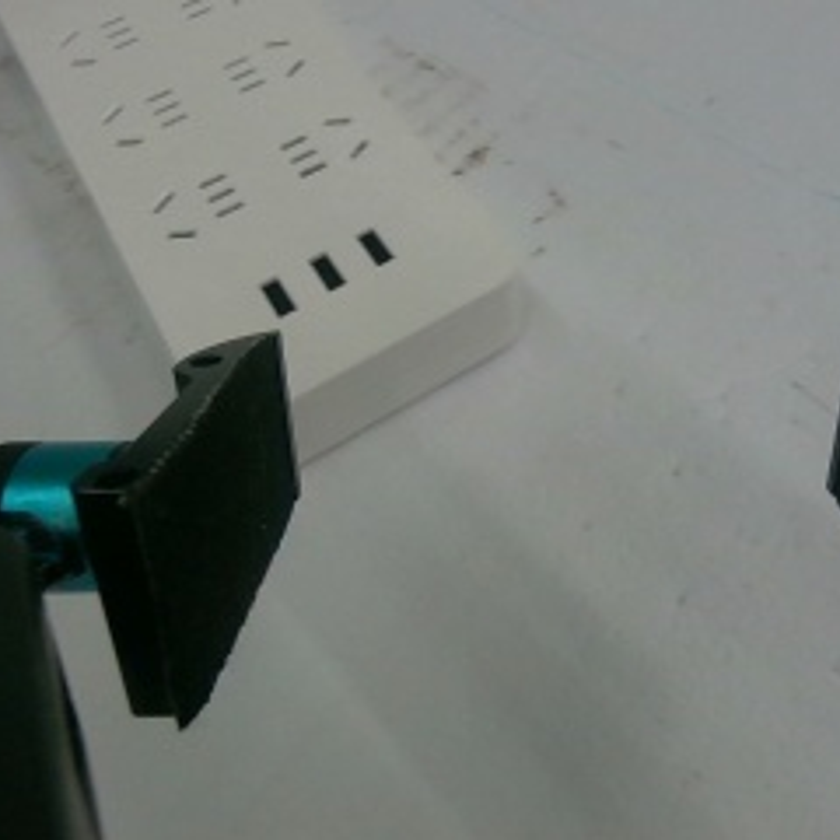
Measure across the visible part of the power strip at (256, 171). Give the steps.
Actual span ≈ 8.3 cm
Edge pixels: (121, 248), (380, 101)
Span in pixels = √((380 - 121)² + (248 - 101)²) = 298 px
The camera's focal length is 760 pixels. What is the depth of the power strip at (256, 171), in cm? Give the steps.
Depth = focal length × actual span / span in pixels = 760 × 8.3 / 298 = 21.2 cm
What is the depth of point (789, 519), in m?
0.191
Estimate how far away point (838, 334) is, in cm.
21.4
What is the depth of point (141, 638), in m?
0.076
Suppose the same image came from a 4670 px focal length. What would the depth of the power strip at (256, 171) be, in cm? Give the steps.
Depth = focal length × actual span / span in pixels = 4670 × 8.3 / 298 = 130.1 cm
